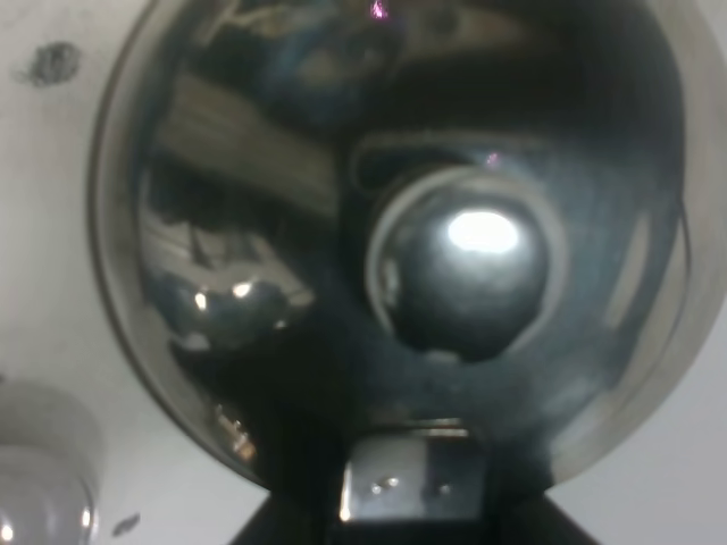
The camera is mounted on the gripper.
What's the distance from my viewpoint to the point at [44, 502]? 0.218 m.
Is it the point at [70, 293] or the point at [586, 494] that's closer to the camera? The point at [70, 293].
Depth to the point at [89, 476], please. 0.229 m.
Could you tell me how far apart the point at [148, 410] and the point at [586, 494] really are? 0.247 m.
